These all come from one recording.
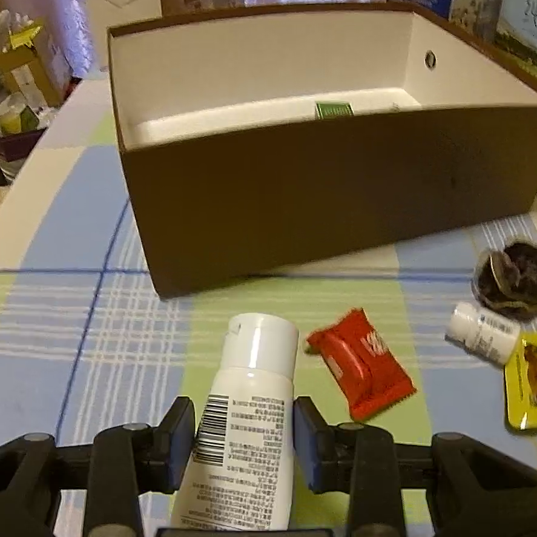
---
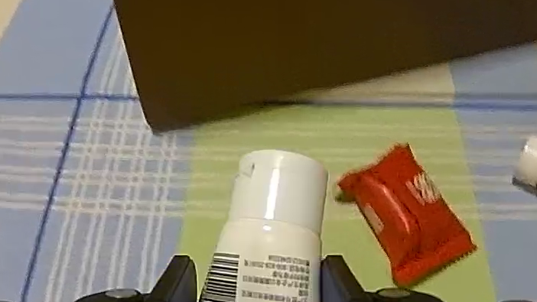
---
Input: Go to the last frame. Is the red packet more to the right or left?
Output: right
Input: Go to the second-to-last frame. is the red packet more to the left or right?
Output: right
